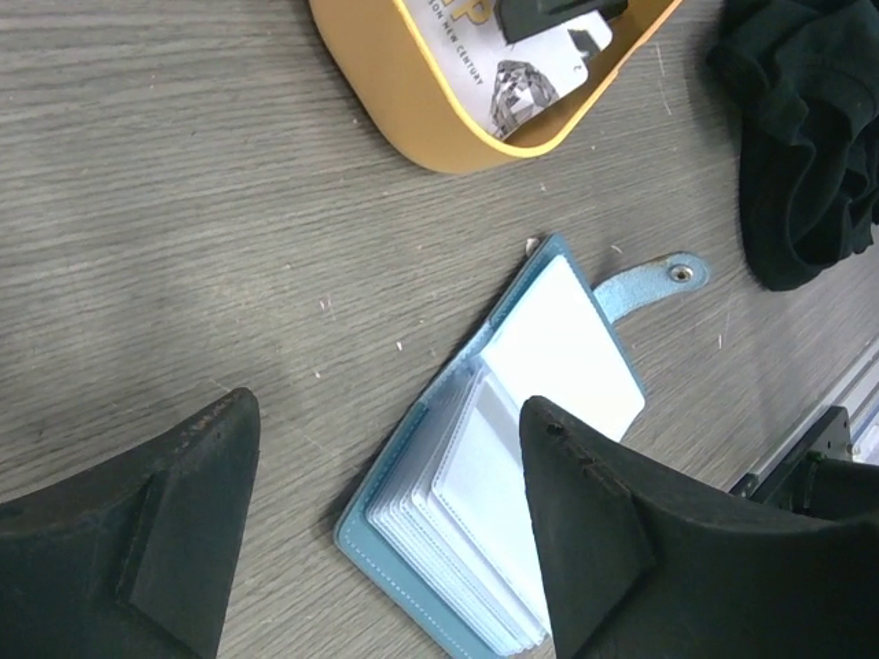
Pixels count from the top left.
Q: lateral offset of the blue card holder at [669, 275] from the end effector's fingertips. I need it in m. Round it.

Right: 0.13 metres.

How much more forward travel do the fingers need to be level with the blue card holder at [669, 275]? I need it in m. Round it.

Around 0.11 metres.

